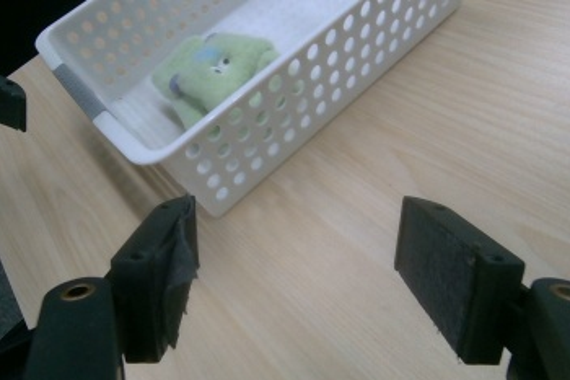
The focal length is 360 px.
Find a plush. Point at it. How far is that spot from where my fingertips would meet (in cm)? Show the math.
Where the fingertips would meet: pixel (292, 216), depth: about 11.2 cm
Plush: pixel (210, 64), depth: about 25.2 cm
Ahead = object depth - fingertip depth = 25.2 - 11.2 = 14.0 cm
Right of the fingertips: about -4.7 cm
Down from the fingertips: about -10.0 cm
Straight-line distance = sqrt(ahead^2 + right^2 + down^2) = sqrt(14.0^2 + (-4.7)^2 + (-10.0)^2) = 17.8 cm
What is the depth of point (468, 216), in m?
0.201
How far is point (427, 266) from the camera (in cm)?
8.7
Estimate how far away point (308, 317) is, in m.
0.196
